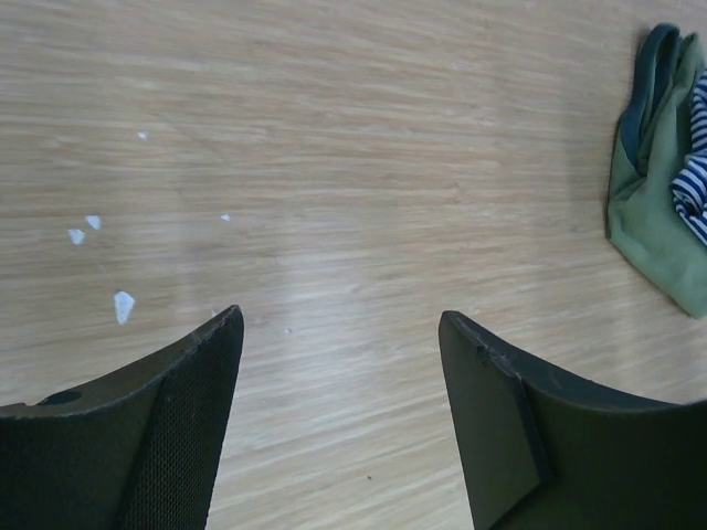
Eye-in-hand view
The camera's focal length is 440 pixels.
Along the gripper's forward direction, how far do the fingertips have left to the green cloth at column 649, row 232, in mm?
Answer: 199mm
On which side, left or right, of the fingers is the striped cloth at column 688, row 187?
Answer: right
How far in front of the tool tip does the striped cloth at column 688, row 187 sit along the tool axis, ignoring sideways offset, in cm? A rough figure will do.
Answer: 21cm
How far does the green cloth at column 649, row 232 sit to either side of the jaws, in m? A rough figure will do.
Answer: right 0.28m
